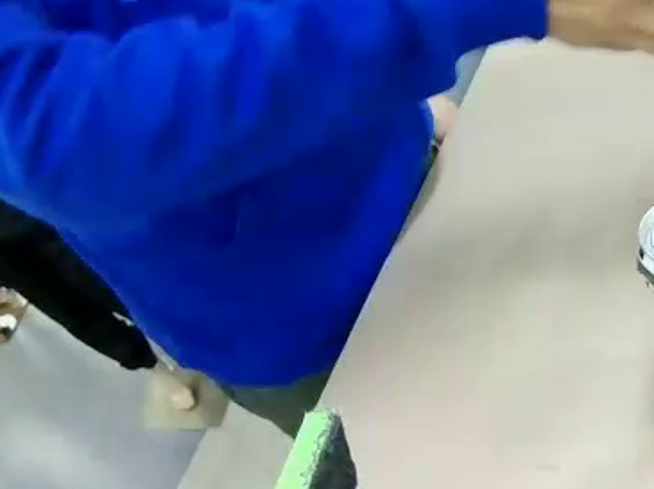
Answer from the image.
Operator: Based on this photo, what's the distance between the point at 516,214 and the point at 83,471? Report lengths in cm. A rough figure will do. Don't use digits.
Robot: one hundred ninety-six centimetres
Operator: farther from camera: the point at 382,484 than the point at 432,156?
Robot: no
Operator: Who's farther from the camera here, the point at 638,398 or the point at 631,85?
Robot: the point at 631,85
